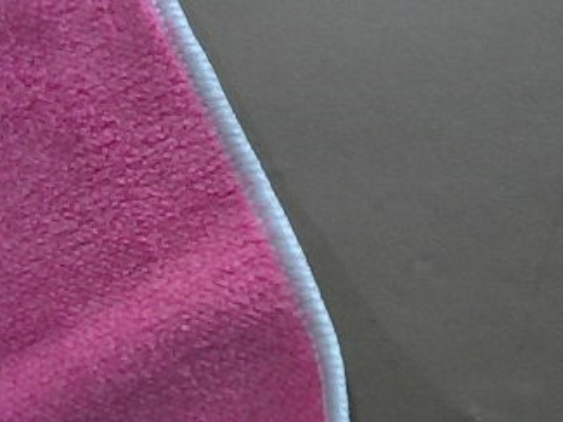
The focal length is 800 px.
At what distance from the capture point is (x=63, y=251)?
20.5cm

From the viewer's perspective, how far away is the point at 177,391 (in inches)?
7.66

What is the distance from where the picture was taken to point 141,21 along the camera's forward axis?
0.670ft

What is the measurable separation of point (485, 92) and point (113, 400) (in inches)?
4.60

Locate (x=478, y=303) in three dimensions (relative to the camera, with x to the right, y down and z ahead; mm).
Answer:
(46, 21, 185)

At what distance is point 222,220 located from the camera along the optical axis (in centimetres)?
19.7

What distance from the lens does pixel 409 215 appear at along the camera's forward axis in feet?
0.622

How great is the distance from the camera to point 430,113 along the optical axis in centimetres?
19.1

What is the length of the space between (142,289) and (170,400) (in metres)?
0.028

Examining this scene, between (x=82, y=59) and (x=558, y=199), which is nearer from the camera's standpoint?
(x=558, y=199)

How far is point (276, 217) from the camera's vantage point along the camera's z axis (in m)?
0.194

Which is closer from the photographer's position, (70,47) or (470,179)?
(470,179)

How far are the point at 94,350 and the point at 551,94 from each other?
0.126 meters

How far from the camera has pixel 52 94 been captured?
0.208m

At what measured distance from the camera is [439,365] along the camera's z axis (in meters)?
0.186

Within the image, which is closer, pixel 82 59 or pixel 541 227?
pixel 541 227

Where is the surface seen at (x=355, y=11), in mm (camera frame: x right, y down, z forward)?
(18, -49, 196)

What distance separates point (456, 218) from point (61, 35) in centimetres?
11.1

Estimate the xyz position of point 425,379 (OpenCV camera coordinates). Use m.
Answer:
(0.033, 0.039, 0.186)

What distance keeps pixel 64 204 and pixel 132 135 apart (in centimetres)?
2.5
